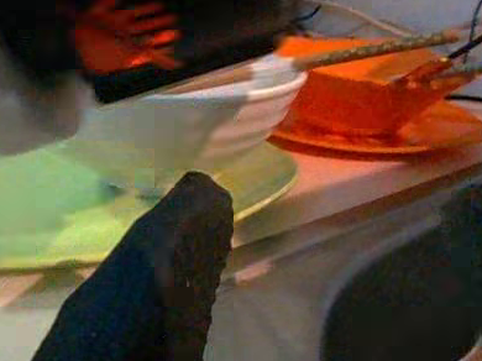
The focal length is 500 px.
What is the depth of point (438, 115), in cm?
42.7
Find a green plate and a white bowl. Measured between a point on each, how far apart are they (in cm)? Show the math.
Green plate: at (47, 204), depth ≈ 24.0 cm
White bowl: at (141, 142), depth ≈ 21.1 cm
Difference across the image ≈ 6.3 cm
Depth difference = 24.0 − 21.1 = 2.9 cm
Straight-line distance = √(difference across the image² + depth difference²) = √(6.3² + 2.9²) = 6.9 cm
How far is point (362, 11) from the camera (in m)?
0.650
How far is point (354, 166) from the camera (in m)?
0.345
